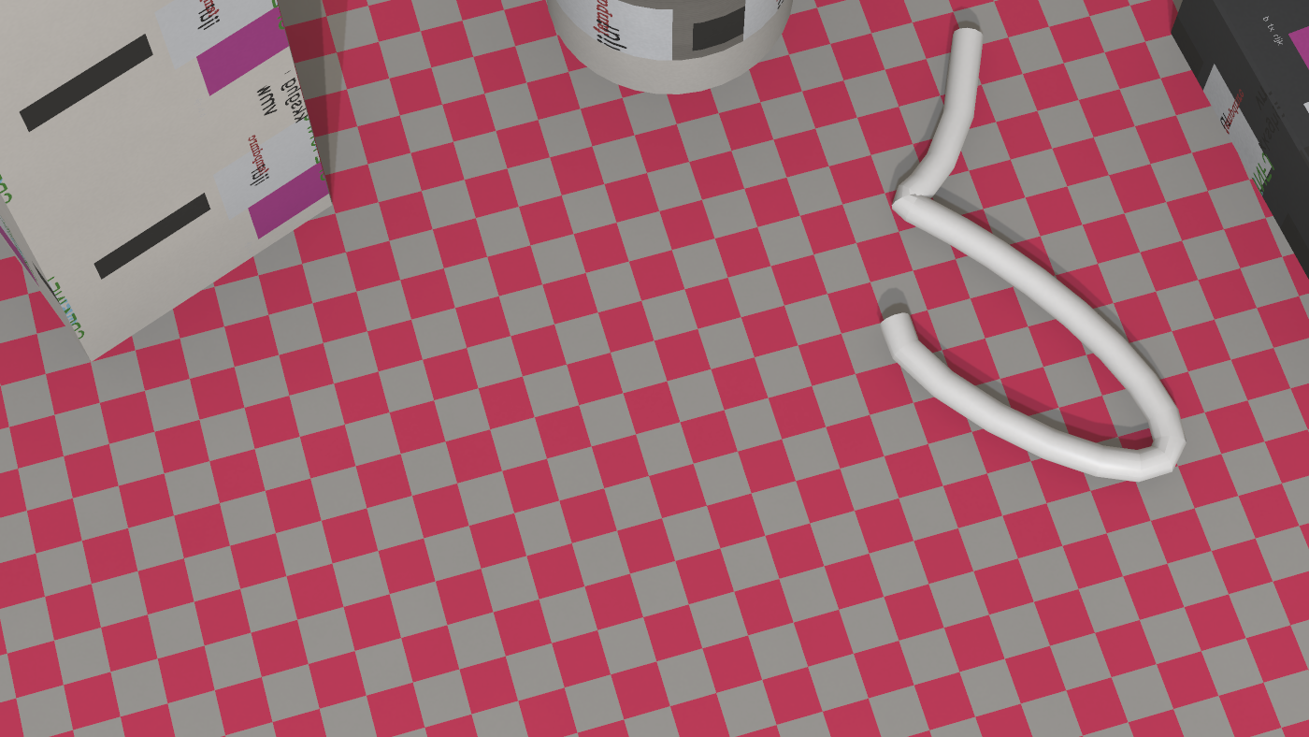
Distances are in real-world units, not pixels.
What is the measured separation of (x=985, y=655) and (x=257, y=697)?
143 millimetres

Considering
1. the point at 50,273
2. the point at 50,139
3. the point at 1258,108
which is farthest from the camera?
the point at 1258,108

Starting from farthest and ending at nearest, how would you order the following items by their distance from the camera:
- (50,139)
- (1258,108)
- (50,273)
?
(1258,108)
(50,273)
(50,139)

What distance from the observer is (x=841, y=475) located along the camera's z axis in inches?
20.29

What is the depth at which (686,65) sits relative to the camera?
53.8 centimetres

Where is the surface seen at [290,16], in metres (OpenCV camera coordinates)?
(-0.080, -0.077, 0.556)

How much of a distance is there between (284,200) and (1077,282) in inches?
6.52

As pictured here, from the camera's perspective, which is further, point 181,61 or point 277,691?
point 277,691

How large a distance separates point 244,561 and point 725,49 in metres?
0.146

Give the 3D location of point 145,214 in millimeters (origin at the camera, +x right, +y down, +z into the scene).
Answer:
(-98, -30, 491)

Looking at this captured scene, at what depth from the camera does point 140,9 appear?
0.434 metres

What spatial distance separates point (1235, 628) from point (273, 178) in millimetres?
212

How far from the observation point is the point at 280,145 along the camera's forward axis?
1.651 feet

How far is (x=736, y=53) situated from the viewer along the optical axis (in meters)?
0.540

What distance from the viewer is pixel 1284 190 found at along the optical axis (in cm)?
52.6

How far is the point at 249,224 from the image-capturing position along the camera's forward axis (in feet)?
1.709

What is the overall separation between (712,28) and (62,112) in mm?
144

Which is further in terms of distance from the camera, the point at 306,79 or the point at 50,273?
the point at 306,79

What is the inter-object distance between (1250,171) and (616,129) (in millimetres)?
135

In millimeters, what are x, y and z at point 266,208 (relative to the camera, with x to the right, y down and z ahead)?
(-80, -33, 520)

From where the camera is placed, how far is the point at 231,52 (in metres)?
0.464

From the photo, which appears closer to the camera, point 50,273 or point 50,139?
point 50,139

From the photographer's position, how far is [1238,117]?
0.535 meters
